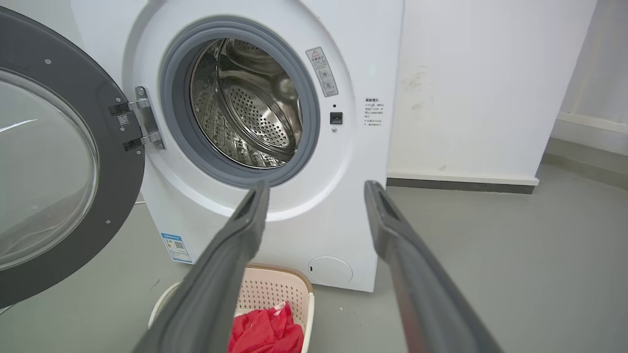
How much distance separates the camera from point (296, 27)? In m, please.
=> 0.384
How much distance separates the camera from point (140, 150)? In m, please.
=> 0.515
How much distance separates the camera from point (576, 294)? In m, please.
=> 0.589
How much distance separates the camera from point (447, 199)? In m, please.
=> 0.997
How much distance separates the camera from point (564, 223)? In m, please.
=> 0.819
